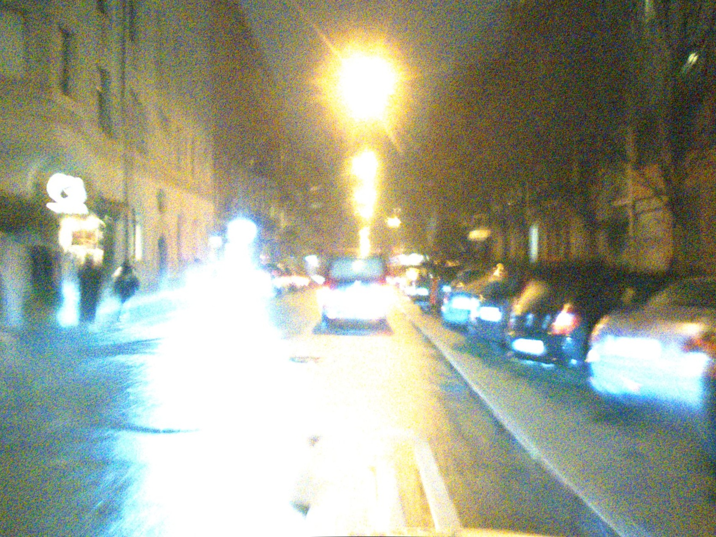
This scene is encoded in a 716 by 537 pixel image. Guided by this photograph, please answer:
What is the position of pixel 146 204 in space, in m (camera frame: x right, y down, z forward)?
(-7.97, -2.29, 27.31)

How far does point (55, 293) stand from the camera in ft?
59.6

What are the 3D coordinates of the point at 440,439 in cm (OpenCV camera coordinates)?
(80, 157, 697)

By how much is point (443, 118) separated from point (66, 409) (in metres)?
30.5

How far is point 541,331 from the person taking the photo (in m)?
9.42

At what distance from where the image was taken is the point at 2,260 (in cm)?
1798

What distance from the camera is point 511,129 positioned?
82.8ft

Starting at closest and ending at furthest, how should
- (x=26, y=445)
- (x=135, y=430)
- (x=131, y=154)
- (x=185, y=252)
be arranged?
(x=26, y=445)
(x=135, y=430)
(x=131, y=154)
(x=185, y=252)

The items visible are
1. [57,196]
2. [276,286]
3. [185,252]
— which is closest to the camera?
[57,196]

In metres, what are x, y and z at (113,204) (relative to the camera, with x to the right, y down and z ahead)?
(-7.92, -1.98, 23.48)

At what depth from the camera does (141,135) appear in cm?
2701

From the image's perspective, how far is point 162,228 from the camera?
2942 cm

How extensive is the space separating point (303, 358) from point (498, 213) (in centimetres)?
2310

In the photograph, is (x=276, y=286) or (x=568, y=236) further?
(x=568, y=236)

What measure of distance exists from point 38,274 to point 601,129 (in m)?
14.7

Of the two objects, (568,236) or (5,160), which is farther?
(568,236)

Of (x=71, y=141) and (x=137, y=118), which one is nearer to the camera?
(x=71, y=141)

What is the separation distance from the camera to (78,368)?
10.7 metres

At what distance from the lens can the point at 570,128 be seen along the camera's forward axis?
21169mm

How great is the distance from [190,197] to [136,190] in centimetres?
805

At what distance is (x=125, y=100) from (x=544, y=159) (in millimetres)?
14833

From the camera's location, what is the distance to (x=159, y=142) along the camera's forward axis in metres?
29.1

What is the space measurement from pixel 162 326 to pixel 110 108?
30.2 ft
